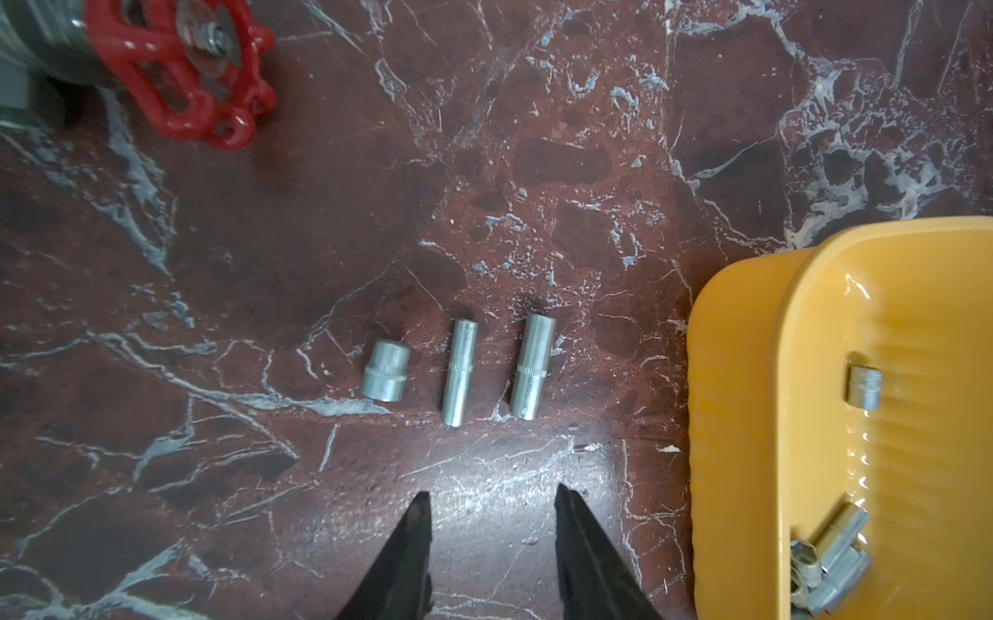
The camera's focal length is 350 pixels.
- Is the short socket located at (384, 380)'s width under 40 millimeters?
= yes
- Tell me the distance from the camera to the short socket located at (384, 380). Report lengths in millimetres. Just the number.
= 148
